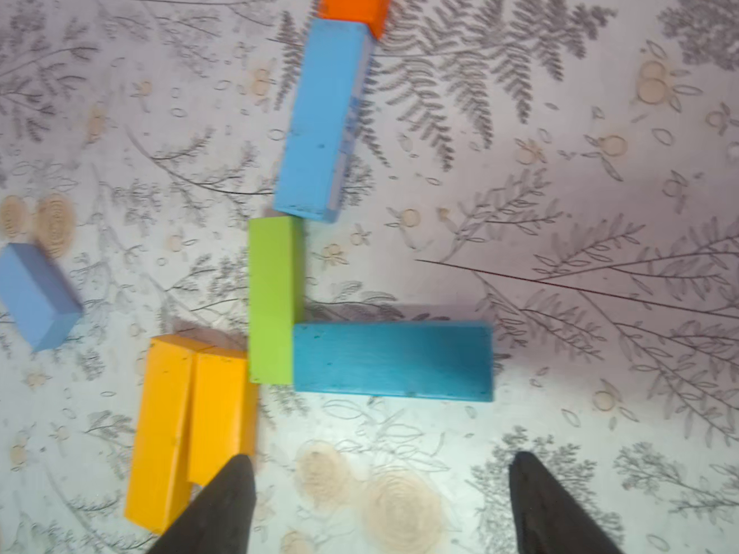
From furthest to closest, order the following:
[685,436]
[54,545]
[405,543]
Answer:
[54,545]
[405,543]
[685,436]

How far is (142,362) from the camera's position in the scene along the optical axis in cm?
22.3

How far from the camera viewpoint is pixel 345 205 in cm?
18.7

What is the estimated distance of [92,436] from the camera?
0.234 meters

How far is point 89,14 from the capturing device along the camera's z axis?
0.785 feet

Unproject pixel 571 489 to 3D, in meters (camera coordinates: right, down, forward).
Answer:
(0.083, 0.081, 0.156)

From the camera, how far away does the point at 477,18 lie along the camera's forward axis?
16.8 centimetres

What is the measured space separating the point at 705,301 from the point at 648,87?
0.082 m

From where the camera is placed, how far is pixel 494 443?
16.5 cm

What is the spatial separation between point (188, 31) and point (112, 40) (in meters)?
0.058

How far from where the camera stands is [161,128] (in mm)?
221

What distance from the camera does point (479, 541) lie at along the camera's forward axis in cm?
16.7

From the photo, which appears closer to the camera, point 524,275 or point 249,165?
point 524,275

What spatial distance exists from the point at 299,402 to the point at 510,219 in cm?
13.1

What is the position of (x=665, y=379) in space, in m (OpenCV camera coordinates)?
(0.116, 0.037, 0.146)

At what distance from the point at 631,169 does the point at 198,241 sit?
0.212m

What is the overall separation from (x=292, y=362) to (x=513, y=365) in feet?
0.327

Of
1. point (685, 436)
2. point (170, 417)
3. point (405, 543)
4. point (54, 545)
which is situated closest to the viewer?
point (685, 436)

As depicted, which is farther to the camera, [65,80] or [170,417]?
[65,80]

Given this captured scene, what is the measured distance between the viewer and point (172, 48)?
21.9cm

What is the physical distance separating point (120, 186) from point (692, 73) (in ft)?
0.958

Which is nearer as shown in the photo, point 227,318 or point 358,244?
point 358,244

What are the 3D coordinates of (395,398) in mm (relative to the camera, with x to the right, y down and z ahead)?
(12, 53, 179)
